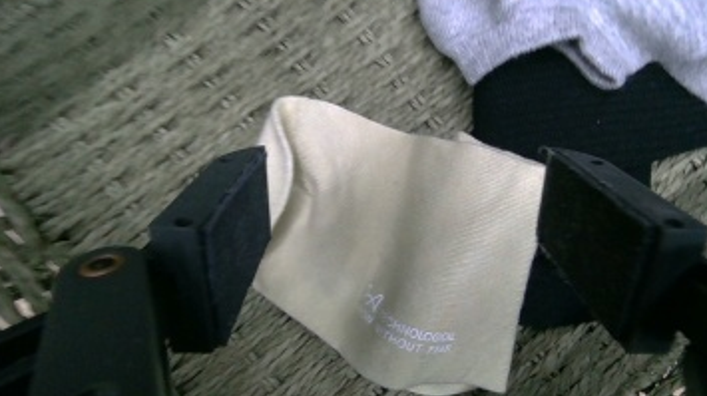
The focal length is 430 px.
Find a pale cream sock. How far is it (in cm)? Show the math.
Location: (399, 259)
Endpoints: (359, 370), (409, 135)
Apparent span = √((409 - 359)² + (370 - 135)²) = 240 px
Physical span ≈ 7.9 cm
Distance from the camera = focal length · physical span / apparent span = 430 · 7.9 / 240 = 14.2 cm
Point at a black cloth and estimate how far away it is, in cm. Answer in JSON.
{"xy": [632, 124], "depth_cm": 15.1}
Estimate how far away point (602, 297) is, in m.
0.080
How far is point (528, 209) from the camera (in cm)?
13.5
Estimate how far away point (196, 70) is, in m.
0.156
